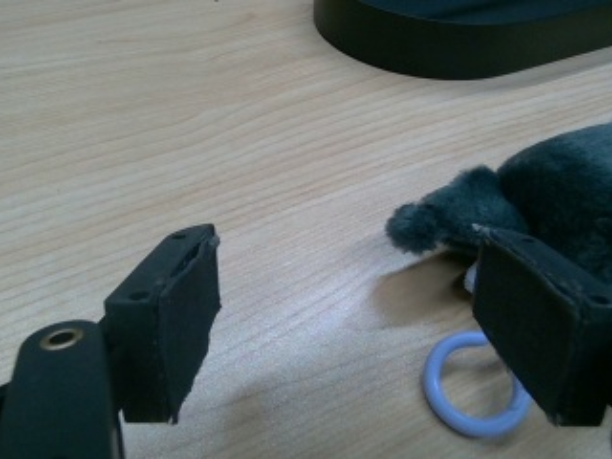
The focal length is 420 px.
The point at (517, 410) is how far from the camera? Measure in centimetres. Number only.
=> 11.5
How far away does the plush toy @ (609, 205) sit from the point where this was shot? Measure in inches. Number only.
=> 4.3
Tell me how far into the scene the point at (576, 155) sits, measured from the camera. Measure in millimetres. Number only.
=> 119
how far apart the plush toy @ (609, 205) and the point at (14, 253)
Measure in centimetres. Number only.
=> 19.0
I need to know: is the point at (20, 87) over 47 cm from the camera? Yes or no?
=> no
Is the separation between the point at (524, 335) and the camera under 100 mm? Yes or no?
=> yes
